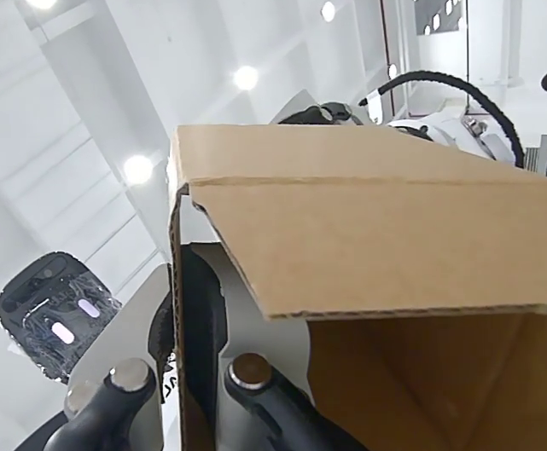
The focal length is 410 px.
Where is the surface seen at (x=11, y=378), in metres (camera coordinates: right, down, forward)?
(-2.371, 1.361, 3.271)

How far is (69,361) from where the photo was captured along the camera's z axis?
48.0 centimetres

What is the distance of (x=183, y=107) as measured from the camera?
13.019ft

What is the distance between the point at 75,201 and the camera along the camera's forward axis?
3300 mm

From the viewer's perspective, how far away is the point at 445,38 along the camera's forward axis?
274.13 inches

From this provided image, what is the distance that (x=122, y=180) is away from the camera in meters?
3.523

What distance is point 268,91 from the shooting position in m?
4.790

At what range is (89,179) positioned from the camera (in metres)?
3.356

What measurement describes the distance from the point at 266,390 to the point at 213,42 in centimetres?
452.4

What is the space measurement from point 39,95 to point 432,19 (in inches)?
240.05

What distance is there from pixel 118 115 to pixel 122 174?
1.808 ft

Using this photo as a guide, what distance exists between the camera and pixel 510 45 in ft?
21.848

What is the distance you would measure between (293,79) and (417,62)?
2946mm

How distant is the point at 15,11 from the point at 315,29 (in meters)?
3.419

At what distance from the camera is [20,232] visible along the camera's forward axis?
3.263 metres

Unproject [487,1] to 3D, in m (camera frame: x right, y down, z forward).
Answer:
(3.046, -3.223, 6.518)

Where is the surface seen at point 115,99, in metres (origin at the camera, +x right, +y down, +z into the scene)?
(-1.442, -1.137, 3.652)
